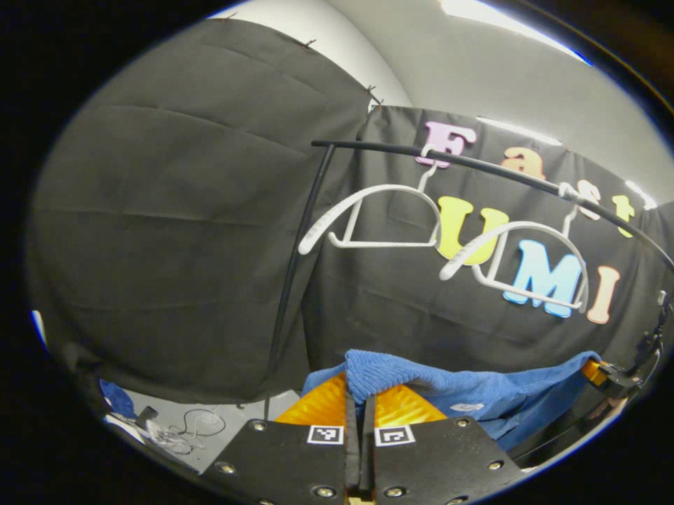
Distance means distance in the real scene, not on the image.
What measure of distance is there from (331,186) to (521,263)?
100.4cm

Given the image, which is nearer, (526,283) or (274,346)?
(274,346)

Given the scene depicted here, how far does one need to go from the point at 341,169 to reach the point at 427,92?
278.4 centimetres

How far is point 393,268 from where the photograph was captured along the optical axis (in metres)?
0.98

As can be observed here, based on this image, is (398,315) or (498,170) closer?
(498,170)

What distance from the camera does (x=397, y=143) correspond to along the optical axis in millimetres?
1090

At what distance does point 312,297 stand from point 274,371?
557 millimetres

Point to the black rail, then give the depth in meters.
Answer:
(507,172), 0.240 meters

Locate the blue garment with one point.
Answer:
(471, 393)

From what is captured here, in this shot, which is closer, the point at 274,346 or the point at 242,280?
the point at 274,346

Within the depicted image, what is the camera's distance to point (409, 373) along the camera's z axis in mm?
111

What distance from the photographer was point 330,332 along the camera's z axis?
1142 mm

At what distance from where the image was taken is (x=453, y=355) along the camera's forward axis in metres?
0.81

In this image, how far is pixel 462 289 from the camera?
82.5cm

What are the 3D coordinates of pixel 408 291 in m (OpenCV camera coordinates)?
(0.316, 0.196, 0.939)

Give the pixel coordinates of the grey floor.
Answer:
(217, 436)

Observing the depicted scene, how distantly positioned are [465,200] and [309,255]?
82.1 cm

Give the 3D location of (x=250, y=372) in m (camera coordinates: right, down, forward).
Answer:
(-0.478, 0.712, 0.967)

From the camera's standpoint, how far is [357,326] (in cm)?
106.2

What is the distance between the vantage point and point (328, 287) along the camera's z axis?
45.04 inches
